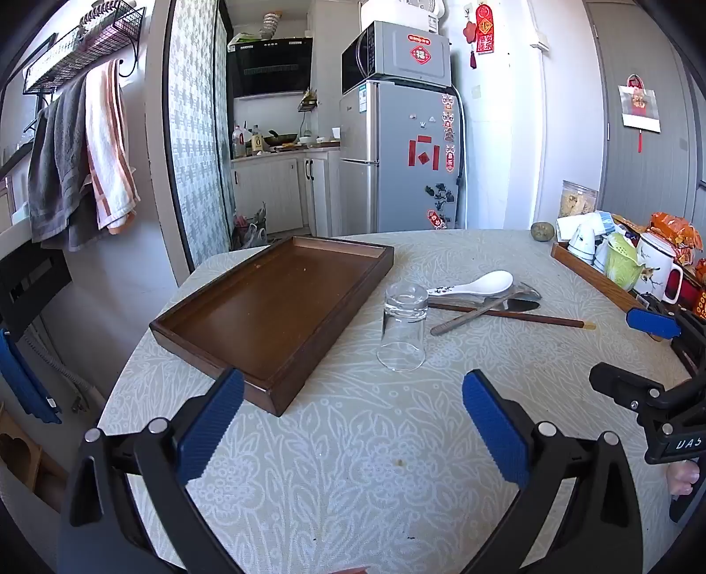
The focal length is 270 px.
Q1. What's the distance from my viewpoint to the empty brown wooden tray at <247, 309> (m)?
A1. About 0.285 m.

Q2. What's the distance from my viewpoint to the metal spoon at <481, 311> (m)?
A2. About 0.276 m.

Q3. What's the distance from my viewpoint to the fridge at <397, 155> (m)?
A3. About 0.870 m.

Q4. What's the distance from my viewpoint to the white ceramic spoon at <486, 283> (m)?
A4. About 0.313 m.

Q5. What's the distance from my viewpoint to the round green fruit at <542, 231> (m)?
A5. About 0.478 m.

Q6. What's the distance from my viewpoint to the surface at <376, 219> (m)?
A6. About 0.974 m.

